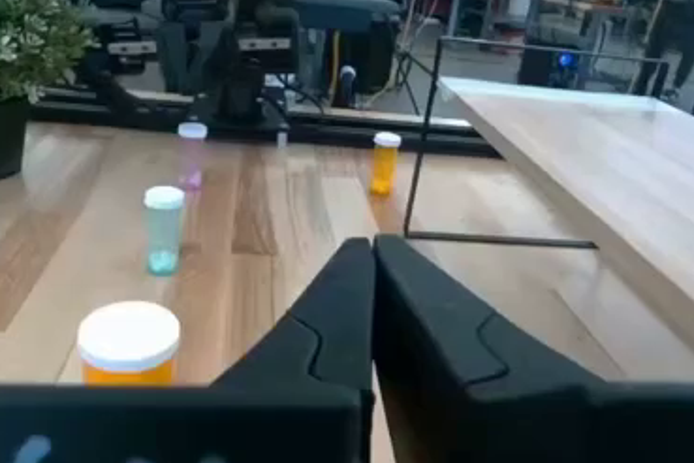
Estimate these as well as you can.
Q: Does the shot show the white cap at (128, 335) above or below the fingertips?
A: The white cap at (128, 335) appears below the fingertips in the shot.
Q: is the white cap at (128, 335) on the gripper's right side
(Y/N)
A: N
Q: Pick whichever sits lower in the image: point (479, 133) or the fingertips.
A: The fingertips are lower in the image.
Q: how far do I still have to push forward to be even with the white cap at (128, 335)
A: 0.131 m ahead.
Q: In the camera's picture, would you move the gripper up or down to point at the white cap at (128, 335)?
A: I'd say down.
